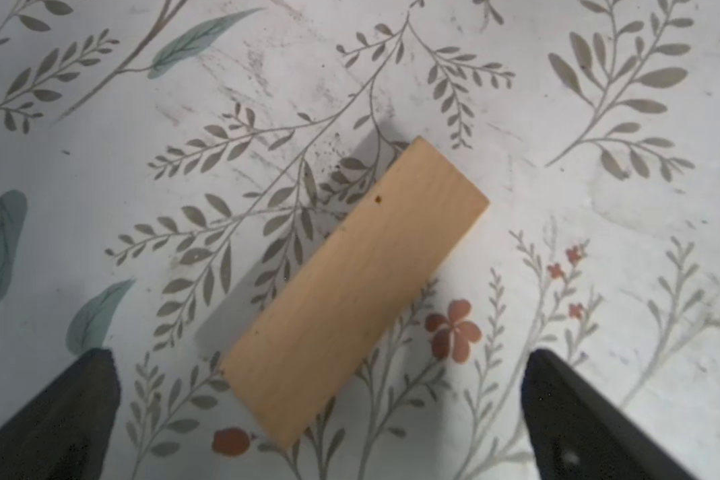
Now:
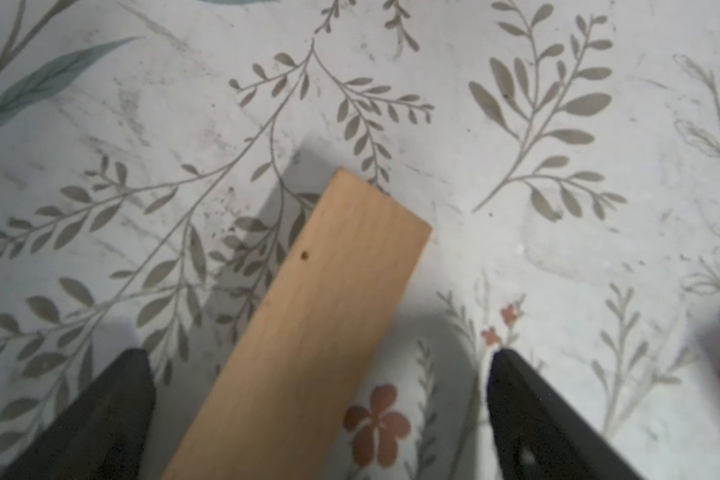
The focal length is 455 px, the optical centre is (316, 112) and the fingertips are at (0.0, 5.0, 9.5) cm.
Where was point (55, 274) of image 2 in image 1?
[202, 190]
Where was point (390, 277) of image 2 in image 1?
[447, 228]
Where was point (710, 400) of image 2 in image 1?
out of view
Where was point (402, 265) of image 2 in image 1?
[460, 220]
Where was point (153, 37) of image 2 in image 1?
[274, 8]
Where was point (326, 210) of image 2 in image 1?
[401, 168]
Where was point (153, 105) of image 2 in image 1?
[275, 64]
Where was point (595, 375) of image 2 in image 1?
[650, 312]
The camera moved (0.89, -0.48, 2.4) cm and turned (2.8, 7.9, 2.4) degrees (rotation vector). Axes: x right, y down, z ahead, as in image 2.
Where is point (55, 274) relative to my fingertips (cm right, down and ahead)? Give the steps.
Same point in image 1: (202, 190)
Lens distortion: small
With the camera's turn undone = (202, 190) rotated by (-2.8, -7.9, -2.4) degrees = (135, 224)
Shift in x = 135 − 55 = 80 px
Pixels from centre = 135 − 316 = -181 px
Depth = (focal length × move right − pixels from centre × move ahead) ÷ shift = (455 × 0.89 − (-181) × 2.4) ÷ 80 = (404.95 − (-434.4)) ÷ 80 = 839.35 ÷ 80 = 10.5 cm
Right of the camera ≈ -6.0 cm
Down from the camera ≈ 3.5 cm
From the fingertips = (right, down, depth) − fingertips = (-6.0, 3.5, 10.5) − (0.0, 5.0, 9.5) = (-6.0, -1.5, 1.0) cm
Between the fingers? no
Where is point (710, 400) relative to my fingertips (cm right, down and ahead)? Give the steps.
Same point in image 1: out of view, so can't triangulate
Depth ≈ 10.5 cm
Right of the camera ≈ 9.1 cm
Down from the camera ≈ 6.3 cm
From the fingertips = (right, down, depth) − fingertips = (9.1, 6.3, 10.5) − (0.0, 5.0, 9.5) = (9.1, 1.3, 1.0) cm
Between the fingers? no
